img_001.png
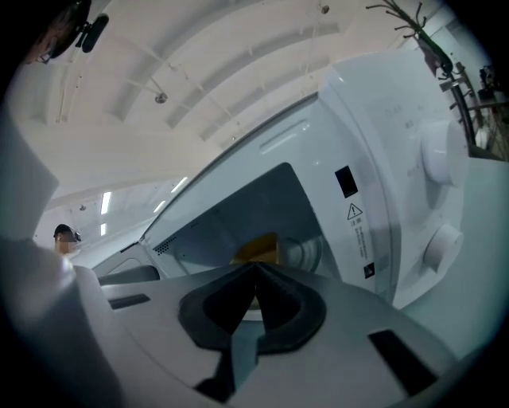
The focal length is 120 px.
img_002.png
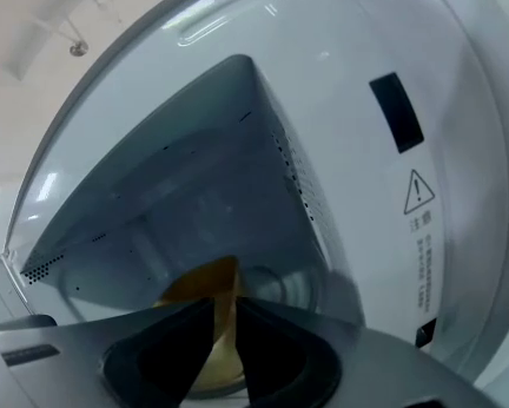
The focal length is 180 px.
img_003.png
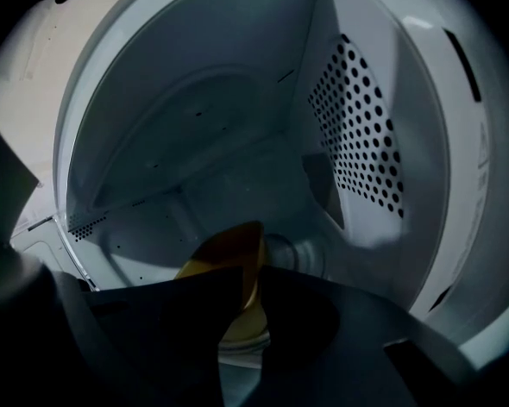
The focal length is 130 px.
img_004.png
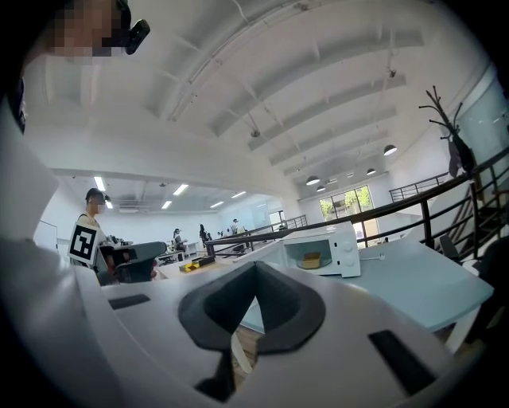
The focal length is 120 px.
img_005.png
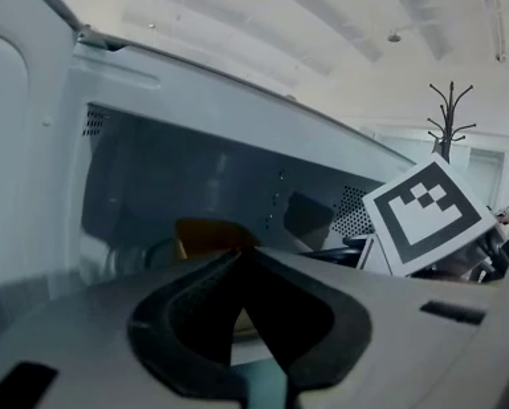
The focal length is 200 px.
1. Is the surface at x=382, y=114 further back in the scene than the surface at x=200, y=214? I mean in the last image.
Yep.
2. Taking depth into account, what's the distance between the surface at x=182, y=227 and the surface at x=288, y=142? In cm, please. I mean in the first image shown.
About 14.9 cm.
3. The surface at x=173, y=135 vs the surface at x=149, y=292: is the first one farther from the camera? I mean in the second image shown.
Nope.
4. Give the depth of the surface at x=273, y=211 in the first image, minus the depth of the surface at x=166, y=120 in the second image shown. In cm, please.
30.4 cm.
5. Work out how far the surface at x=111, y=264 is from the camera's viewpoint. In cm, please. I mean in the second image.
About 22.2 cm.
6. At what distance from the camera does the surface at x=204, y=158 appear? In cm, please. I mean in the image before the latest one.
About 250.4 cm.
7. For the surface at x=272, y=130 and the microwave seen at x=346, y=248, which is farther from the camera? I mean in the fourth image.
The surface at x=272, y=130.
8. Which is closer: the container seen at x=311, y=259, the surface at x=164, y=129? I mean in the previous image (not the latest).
The container seen at x=311, y=259.
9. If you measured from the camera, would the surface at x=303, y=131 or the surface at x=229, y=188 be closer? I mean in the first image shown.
The surface at x=303, y=131.
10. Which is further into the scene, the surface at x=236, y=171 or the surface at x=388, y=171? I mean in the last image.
The surface at x=236, y=171.
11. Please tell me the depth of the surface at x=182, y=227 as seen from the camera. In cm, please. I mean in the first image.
About 13.5 cm.
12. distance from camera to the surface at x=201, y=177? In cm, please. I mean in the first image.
About 10.6 cm.
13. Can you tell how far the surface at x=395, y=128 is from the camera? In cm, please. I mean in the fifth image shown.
About 390.6 cm.
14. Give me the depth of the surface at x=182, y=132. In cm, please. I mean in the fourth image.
About 214.6 cm.
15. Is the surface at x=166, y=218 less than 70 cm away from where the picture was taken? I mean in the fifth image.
Yep.
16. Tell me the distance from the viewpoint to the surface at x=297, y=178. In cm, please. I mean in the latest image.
About 36.4 cm.
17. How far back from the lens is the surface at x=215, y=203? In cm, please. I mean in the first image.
About 11.1 cm.
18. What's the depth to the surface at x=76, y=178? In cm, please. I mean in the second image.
About 5.4 cm.
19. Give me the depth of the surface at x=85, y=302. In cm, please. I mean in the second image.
About 15.2 cm.
